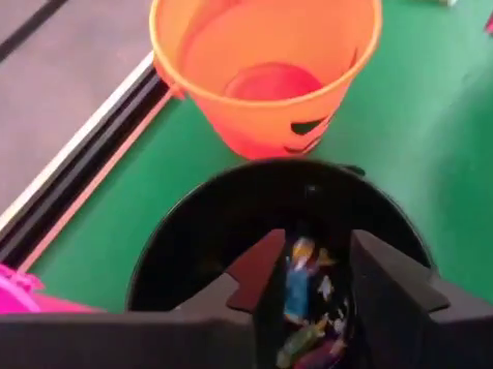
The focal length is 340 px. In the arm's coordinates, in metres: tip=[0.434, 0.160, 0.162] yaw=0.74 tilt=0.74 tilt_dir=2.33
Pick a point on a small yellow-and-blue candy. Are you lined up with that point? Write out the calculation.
Small yellow-and-blue candy: pixel (300, 271)
Going straight down, the gripper lands at: (309, 291)
Offset right in the picture ≈ -0.007 m
Offset up in the picture ≈ 0.015 m
Picture right, in the arm's axes = (cos(yaw), sin(yaw)) = (cos(0.74), sin(0.74)) = (0.738, 0.674)
Picture up, in the arm's axes = (-sin(yaw), cos(yaw)) = (-0.674, 0.738)
Move = offset right * picture right + offset up * picture up = -0.007 * (0.738, 0.674) + 0.015 * (-0.674, 0.738) = (-0.015, 0.006) m
New position = tip + move = (0.434, 0.160) + (-0.015, 0.006) = (0.419, 0.166) m
Distance to move = sqrt((-0.015)^2 + 0.006^2) = 0.016 m
Lined up (within 0.02 m)? 0.016 < 0.02, so yes
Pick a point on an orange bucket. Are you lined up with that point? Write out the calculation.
Orange bucket: pixel (268, 84)
Going straight down, the gripper lands at: (309, 291)
Offset right in the picture ≈ -0.036 m
Offset up in the picture ≈ 0.192 m
Picture right, in the arm's axes = (cos(yaw), sin(yaw)) = (cos(0.74), sin(0.74)) = (0.738, 0.674)
Picture up, in the arm's axes = (-sin(yaw), cos(yaw)) = (-0.674, 0.738)
Move = offset right * picture right + offset up * picture up = -0.036 * (0.738, 0.674) + 0.192 * (-0.674, 0.738) = (-0.156, 0.117) m
New position = tip + move = (0.434, 0.160) + (-0.156, 0.117) = (0.278, 0.277) m
Distance to move = sqrt((-0.156)^2 + 0.117^2) = 0.195 m
Lined up (within 0.02 m)? 0.195 >= 0.02, so no
